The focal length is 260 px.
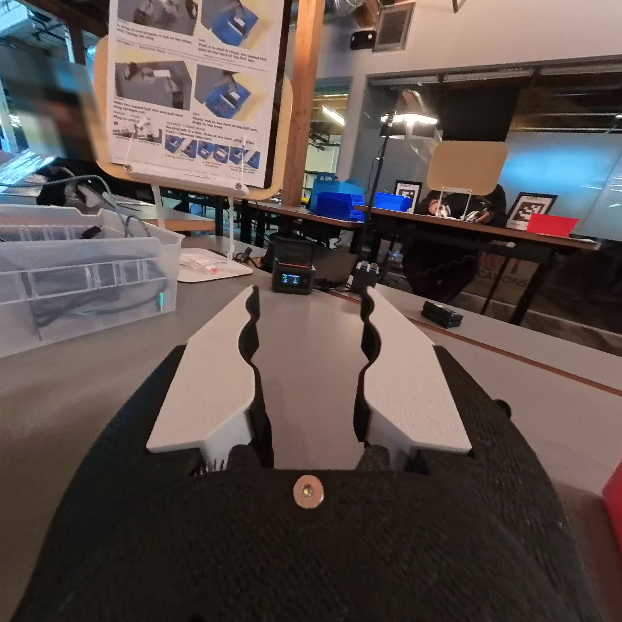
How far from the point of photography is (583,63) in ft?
8.103

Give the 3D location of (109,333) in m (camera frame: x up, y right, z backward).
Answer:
(-0.025, -0.221, -0.286)

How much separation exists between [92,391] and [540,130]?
163.35 inches

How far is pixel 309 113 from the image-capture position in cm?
268.6

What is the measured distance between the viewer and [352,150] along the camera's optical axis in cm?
371.3

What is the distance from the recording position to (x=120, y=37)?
440 mm

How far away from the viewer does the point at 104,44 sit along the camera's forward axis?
439 millimetres

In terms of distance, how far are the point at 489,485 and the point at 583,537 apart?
20.3 centimetres

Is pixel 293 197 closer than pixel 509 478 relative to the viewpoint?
No

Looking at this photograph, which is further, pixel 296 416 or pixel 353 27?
pixel 353 27

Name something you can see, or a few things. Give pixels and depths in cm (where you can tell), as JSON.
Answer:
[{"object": "tabletop", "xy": [84, 387], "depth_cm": 21.3}, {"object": "clear plastic bin", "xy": [84, 279]}, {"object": "stand", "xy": [191, 91], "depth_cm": 46.1}, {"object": "lit screen", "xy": [293, 278], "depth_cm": 46.7}, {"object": "small black box", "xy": [441, 314], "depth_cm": 45.0}, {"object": "braided cable", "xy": [134, 224]}]

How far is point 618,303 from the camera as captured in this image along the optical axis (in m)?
2.771

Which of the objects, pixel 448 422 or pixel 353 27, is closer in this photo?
pixel 448 422

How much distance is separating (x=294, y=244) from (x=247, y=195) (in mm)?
127

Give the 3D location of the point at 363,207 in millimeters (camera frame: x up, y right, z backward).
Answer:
(632, 324, -1597)

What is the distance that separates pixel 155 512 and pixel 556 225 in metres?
2.038

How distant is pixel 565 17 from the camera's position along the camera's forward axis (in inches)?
94.82

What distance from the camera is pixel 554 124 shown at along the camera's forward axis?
2.701 meters
